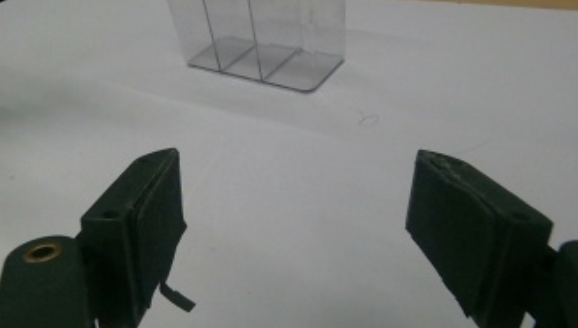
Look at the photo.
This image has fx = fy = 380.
(1) Let me check the distance from the spot at pixel <53, 67> to the spot at pixel <473, 279>.
(a) 102.4 centimetres
(b) 163.8 centimetres
(c) 64.0 centimetres
(d) 40.0 centimetres
Solution: (d)
(2) From the camera, how far is the spot at pixel <111, 113>?
(a) 8.6 centimetres
(b) 52.3 centimetres
(c) 15.6 centimetres
(d) 28.6 centimetres
Solution: (d)
(3) Which is farther away in this picture, the spot at pixel <386, 214> or the spot at pixel <247, 126>?
(a) the spot at pixel <386, 214>
(b) the spot at pixel <247, 126>
Solution: (b)
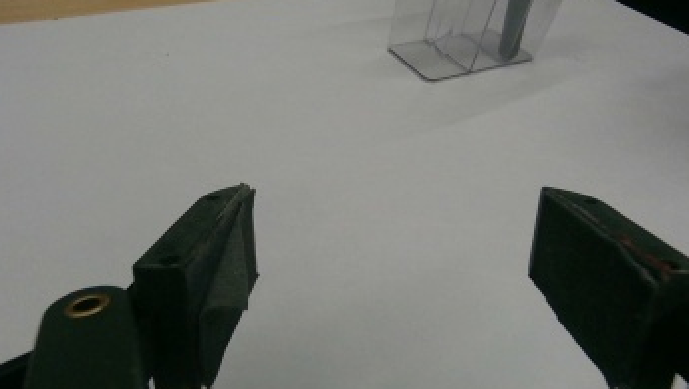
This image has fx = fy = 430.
(4) Let me check the distance from the spot at pixel <304, 386> to the spot at pixel <175, 2>.
(a) 15.8 centimetres
(b) 37.5 centimetres
(c) 24.4 centimetres
Solution: (b)
(5) From the camera, how far is the spot at pixel <175, 2>?
(a) 40.2 centimetres
(b) 87.2 centimetres
(c) 18.6 centimetres
Solution: (a)
(6) Which is farther away in this picture, the spot at pixel <318, 135> or the spot at pixel <473, 350>?
(a) the spot at pixel <473, 350>
(b) the spot at pixel <318, 135>
Solution: (b)
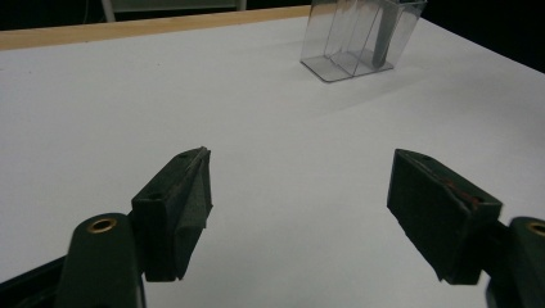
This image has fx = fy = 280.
(7) Let me check the distance from the spot at pixel <64, 235> to the spot at pixel <46, 28>.
(a) 34.3 centimetres
(b) 18.2 centimetres
Solution: (a)
(8) From the camera, how far is the spot at pixel <46, 28>?
(a) 36.6 centimetres
(b) 78.1 centimetres
(c) 17.2 centimetres
Solution: (a)
(9) Which is farther away in this picture, the spot at pixel <143, 200> or the spot at pixel <270, 155>?
(a) the spot at pixel <270, 155>
(b) the spot at pixel <143, 200>
Solution: (a)
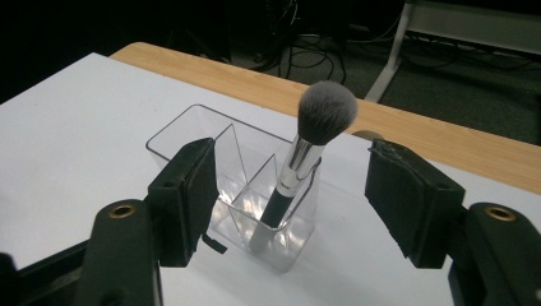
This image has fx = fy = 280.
(10) Let me check the distance from the spot at pixel <512, 43> to the spot at pixel <207, 170>.
(a) 226.3 centimetres
(b) 113.0 centimetres
(c) 159.9 centimetres
(d) 79.8 centimetres
Solution: (c)
(11) From the camera, how far is the spot at pixel <109, 144>?
(a) 15.1 centimetres
(b) 23.7 centimetres
(c) 37.2 centimetres
Solution: (c)
(12) Which is farther away in this picture, the spot at pixel <443, 161> or the spot at pixel <512, 43>?
(a) the spot at pixel <512, 43>
(b) the spot at pixel <443, 161>
Solution: (a)
